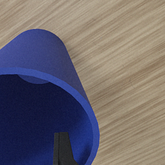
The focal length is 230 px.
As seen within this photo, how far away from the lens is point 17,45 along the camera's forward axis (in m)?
0.130

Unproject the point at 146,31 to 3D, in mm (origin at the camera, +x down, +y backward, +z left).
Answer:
(-43, -204, -55)

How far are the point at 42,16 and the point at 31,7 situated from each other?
0.035ft

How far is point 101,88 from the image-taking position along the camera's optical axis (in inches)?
8.87

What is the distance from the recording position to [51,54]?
12.5cm

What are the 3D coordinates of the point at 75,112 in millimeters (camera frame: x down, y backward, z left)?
(19, -148, 4)

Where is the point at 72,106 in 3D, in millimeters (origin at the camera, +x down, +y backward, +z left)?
(16, -159, 7)

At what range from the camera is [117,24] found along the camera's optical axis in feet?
0.652

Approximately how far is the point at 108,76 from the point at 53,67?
0.400 feet

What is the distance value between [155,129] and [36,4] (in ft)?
0.570

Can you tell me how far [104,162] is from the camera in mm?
269

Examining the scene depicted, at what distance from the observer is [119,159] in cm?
26.9

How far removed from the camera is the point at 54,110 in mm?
175

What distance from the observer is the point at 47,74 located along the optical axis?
0.306ft

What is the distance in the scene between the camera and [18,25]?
19.1 centimetres
